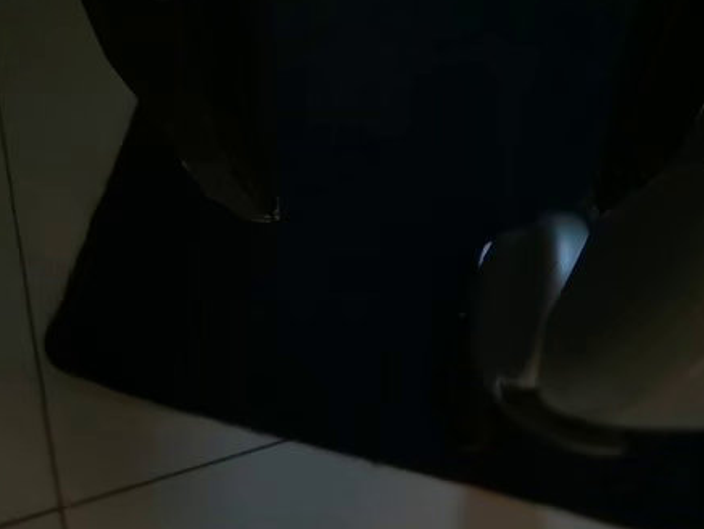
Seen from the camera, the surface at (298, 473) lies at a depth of 0.59m.
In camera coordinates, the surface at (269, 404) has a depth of 0.60m.
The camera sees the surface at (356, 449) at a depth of 0.59m.
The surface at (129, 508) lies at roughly 0.58m from the camera.
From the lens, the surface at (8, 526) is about 0.59m away.
